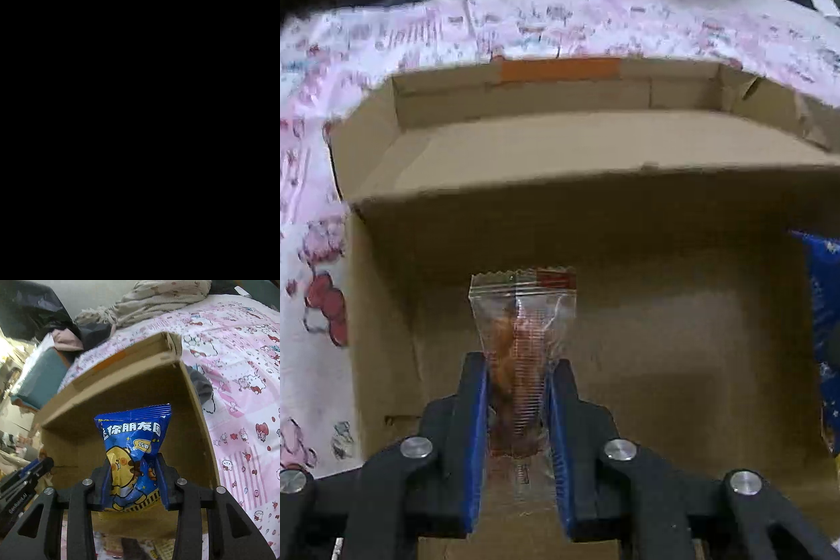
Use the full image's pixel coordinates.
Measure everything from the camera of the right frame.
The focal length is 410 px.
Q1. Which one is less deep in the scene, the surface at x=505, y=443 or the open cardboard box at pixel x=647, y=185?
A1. the surface at x=505, y=443

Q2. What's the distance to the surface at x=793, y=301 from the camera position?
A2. approximately 27 cm

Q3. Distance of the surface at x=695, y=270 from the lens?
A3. approximately 27 cm

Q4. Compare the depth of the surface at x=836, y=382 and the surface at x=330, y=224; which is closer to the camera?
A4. the surface at x=836, y=382

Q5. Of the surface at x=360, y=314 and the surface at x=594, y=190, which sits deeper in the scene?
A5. the surface at x=594, y=190

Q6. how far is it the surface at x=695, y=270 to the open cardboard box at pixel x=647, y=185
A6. approximately 11 cm

